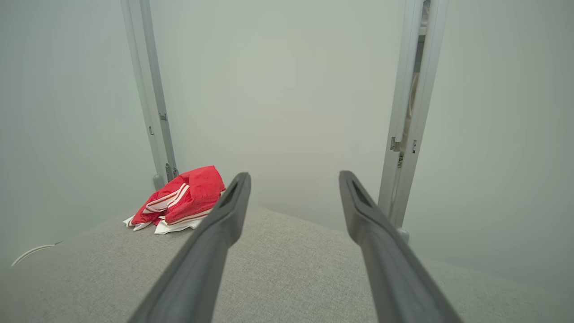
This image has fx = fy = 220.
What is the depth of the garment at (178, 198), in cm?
43.8
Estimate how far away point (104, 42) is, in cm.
74.0
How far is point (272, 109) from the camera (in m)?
0.738
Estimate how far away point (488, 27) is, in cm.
42.2
